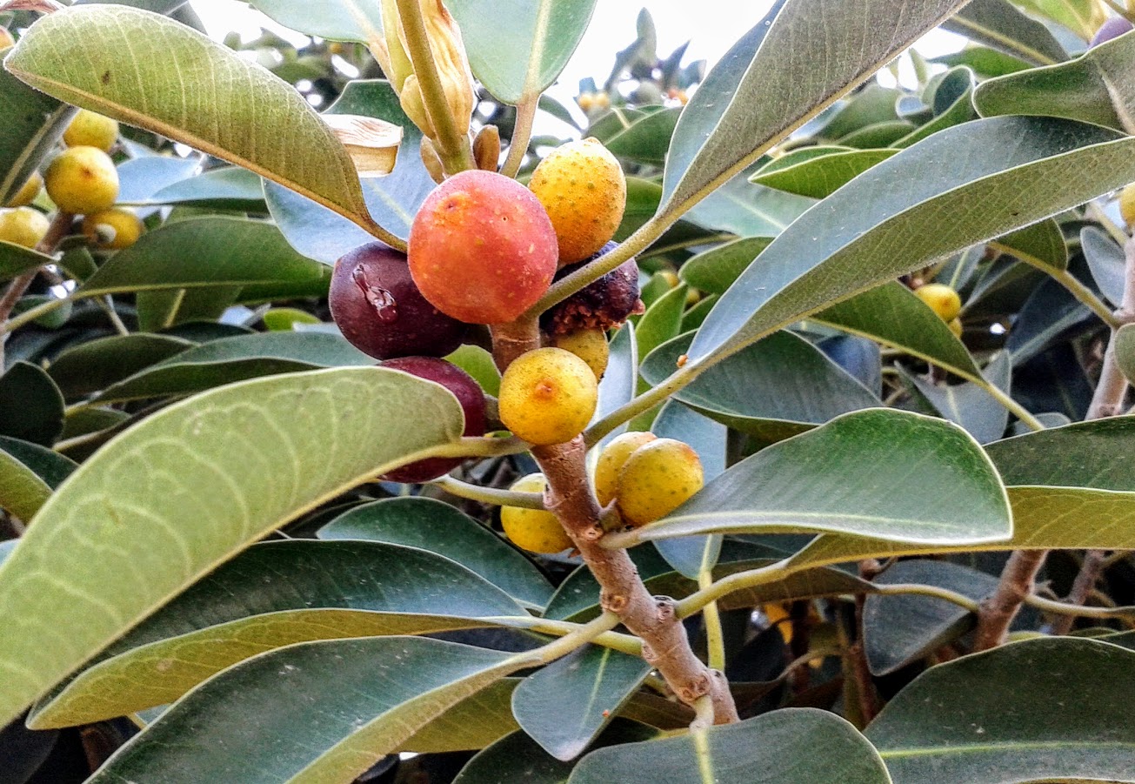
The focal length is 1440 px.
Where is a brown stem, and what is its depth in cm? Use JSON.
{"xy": [628, 584], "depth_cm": 24.0}
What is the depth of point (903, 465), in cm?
20.4
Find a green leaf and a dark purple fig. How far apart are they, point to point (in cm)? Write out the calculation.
Green leaf: at (274, 619), depth ~ 22.3 cm
Dark purple fig: at (387, 307), depth ~ 21.5 cm
Offset in the image plane ~ 5.1 cm
Depth offset = 22.3 - 21.5 = 0.8 cm
Straight-line distance = sqrt(offset in the image plane**2 + depth offset**2) = sqrt(5.1**2 + 0.8**2) = 5.2 cm
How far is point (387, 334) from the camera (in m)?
0.217
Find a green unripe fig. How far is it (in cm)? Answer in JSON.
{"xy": [547, 396], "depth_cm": 20.7}
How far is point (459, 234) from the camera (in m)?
0.195
